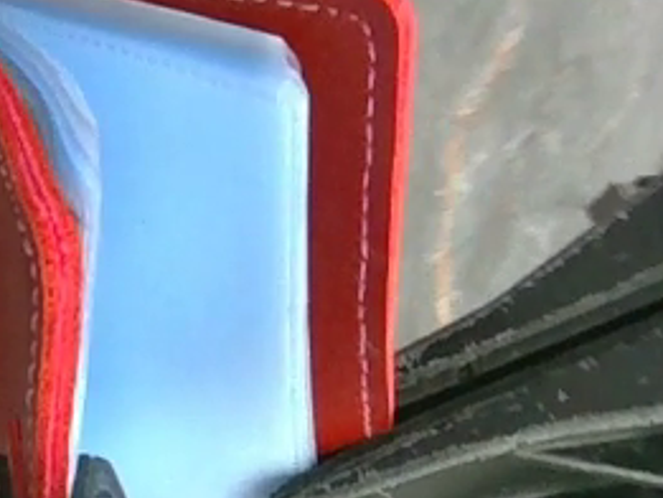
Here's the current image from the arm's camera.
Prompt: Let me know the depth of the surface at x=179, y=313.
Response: 13 centimeters

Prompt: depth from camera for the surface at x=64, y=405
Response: 11 centimeters

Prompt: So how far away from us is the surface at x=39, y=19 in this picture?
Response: 12 centimeters

